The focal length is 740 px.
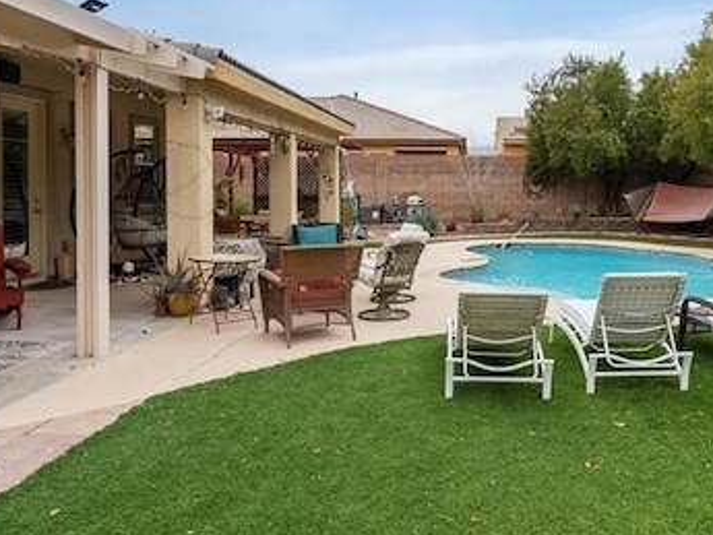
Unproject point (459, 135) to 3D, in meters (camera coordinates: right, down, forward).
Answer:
(5.32, -6.77, 36.97)

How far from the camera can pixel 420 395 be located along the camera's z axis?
211 inches

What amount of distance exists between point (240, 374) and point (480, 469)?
2704 millimetres

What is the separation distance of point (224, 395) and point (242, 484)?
1.66 m

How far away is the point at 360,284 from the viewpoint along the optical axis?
11388 mm

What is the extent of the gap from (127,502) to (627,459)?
2641mm

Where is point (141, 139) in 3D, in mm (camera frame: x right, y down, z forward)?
(-3839, -2341, 13678)

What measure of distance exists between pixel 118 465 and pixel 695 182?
2308cm

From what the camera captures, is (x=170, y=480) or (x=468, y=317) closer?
(x=170, y=480)

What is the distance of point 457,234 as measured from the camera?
72.5 ft

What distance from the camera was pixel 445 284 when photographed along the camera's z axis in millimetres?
11909

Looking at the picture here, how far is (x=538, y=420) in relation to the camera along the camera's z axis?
15.8 ft

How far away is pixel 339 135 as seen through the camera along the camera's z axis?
58.0 ft

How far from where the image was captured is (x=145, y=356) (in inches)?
278

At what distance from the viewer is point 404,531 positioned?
3412 millimetres

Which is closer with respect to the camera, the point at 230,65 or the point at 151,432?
the point at 151,432

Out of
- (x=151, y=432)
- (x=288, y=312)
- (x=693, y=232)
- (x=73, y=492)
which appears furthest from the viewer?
(x=693, y=232)

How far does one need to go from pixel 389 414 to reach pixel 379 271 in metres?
3.98

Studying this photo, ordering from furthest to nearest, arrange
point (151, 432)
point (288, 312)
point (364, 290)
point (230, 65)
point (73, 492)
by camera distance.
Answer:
point (364, 290) → point (230, 65) → point (288, 312) → point (151, 432) → point (73, 492)

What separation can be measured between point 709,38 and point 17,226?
17593 mm

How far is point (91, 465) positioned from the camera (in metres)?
4.37

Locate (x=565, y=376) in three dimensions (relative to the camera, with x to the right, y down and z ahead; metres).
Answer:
(1.65, 0.86, 5.73)

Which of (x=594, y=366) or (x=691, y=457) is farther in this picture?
(x=594, y=366)
